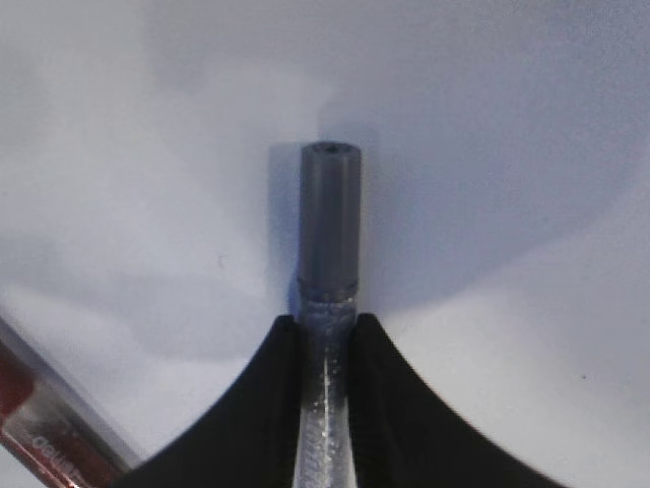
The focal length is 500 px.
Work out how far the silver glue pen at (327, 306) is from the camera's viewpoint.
about 10.7 cm
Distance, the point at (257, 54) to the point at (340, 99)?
about 1.9 cm
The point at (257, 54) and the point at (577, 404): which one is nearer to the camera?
the point at (257, 54)
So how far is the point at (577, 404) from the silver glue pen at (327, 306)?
about 7.3 cm
